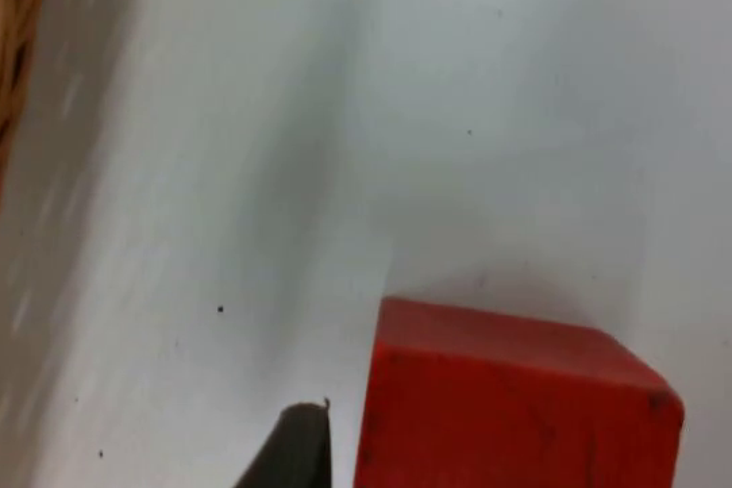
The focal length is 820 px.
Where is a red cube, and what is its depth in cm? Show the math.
Location: (516, 433)
Edge pixels: (364, 417), (675, 463)
Size in pixels = sqrt((675 - 364)^2 + (463 - 417)^2) = 314 px
Physical size ≈ 4.9 cm
Distance from the camera = focal length * physical size / size in pixels = 820 * 4.9 / 314 = 12.8 cm
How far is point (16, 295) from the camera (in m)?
0.18
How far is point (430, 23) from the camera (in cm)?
17.6
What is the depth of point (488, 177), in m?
0.18
